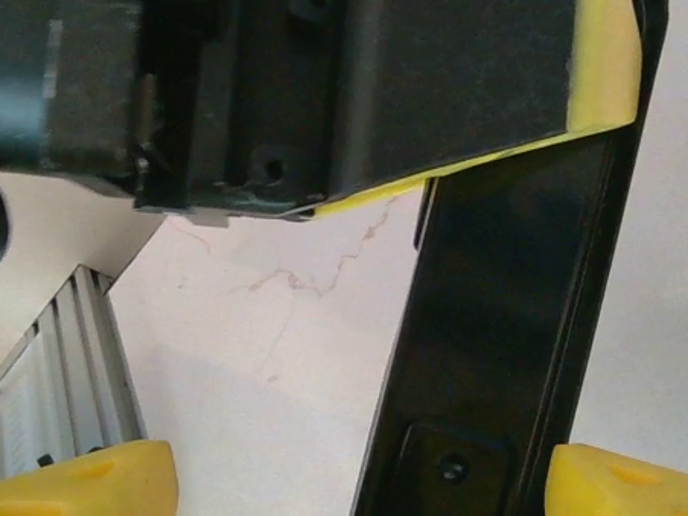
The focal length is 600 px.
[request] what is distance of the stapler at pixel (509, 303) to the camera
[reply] Roughly 0.101 m from the viewpoint.
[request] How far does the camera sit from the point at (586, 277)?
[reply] About 0.101 m.
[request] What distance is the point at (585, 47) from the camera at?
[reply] 0.088 m, roughly.
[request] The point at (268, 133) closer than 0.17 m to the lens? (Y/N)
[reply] Y
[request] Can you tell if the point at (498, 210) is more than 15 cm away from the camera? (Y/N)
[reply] N
